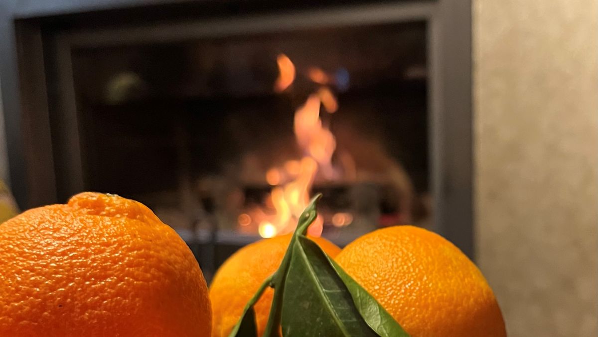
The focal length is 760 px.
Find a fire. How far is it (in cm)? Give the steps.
Position in the image: (310, 162)
Opposite edges: (287, 232), (316, 68)
Size in pixels = √((316 - 287)² + (232 - 68)²) = 167 px
Real size ≈ 30.2 cm
Depth = focal length × real size / size in pixels = 760 × 30.2 / 167 = 137.4 cm
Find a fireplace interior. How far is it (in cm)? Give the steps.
Position in the image: (261, 130)
Opposite edges: (78, 127), (425, 133)
Size in pixels = √((425 - 78)² + (133 - 127)²) = 347 px
Real size ≈ 62.5 cm
Depth = focal length × real size / size in pixels = 760 × 62.5 / 347 = 136.9 cm
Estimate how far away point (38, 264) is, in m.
0.576
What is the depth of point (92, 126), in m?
1.377
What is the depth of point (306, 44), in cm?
128.0
